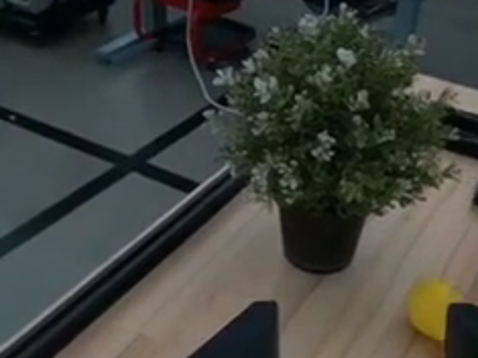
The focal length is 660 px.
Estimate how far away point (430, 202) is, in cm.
70.0
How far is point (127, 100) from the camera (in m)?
2.720
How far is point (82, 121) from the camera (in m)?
2.557
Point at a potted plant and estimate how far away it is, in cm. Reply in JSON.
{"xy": [330, 127], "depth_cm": 46.6}
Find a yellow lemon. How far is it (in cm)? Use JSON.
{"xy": [430, 289], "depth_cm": 53.6}
